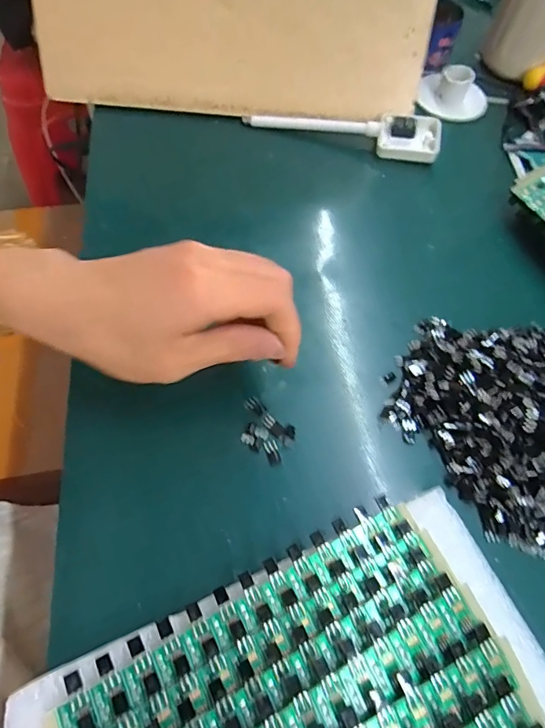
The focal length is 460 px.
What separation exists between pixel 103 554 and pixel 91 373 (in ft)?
0.31

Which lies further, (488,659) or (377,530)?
(377,530)

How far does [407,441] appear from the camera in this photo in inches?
10.05

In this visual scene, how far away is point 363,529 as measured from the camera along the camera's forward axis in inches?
8.35

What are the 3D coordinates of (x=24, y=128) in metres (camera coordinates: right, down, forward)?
(-0.523, -0.496, 0.973)

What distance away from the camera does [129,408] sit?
252mm

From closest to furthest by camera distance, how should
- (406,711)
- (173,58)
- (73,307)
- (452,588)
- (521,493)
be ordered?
(406,711), (452,588), (73,307), (521,493), (173,58)

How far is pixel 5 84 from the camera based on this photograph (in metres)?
0.91

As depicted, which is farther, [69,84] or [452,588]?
[69,84]

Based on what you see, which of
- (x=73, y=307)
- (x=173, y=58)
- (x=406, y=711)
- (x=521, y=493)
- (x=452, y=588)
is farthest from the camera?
(x=173, y=58)

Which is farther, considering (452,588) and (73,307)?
(73,307)

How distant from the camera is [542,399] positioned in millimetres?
245

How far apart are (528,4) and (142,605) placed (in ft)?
1.78

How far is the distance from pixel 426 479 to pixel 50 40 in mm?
433

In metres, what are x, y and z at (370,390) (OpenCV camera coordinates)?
(0.057, 0.015, 0.269)

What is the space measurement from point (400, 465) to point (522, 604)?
3.26 inches

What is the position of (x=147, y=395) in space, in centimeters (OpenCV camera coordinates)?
(-7.0, 1.7, 25.6)

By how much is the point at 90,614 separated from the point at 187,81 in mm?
378

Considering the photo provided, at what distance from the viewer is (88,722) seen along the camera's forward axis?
16.7cm

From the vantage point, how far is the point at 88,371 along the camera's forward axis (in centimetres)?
25.4

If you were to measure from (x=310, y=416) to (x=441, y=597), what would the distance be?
0.11m

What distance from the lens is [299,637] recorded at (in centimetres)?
18.2

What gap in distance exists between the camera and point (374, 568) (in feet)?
0.67
